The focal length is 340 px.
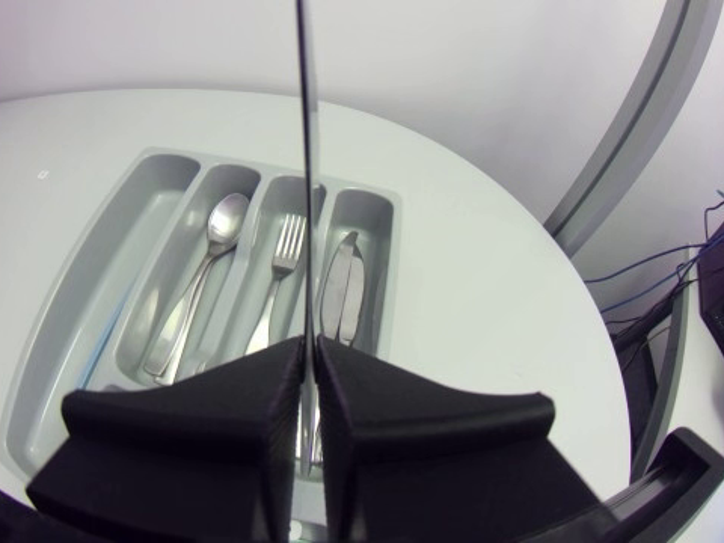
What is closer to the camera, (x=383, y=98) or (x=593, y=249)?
(x=383, y=98)

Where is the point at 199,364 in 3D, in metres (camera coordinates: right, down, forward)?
(-0.114, 0.068, 0.220)

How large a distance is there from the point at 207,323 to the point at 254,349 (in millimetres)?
52

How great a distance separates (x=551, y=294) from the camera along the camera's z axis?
1.242 feet

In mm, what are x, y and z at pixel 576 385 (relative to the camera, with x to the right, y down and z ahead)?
(244, 127, 314)

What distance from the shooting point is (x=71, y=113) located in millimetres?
409

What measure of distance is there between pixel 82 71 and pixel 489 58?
2.566 feet

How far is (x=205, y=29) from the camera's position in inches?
16.46

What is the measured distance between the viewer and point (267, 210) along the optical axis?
317mm

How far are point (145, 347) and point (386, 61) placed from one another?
0.523m

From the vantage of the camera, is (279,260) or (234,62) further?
(234,62)

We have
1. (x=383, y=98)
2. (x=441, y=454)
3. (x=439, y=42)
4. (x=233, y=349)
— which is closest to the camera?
(x=441, y=454)

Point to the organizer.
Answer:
[139,258]

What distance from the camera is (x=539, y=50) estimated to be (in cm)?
42.9

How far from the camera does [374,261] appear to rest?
0.335 metres

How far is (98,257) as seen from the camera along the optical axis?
10.06 inches

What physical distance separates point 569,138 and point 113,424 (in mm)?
748

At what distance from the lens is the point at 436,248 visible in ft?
1.247
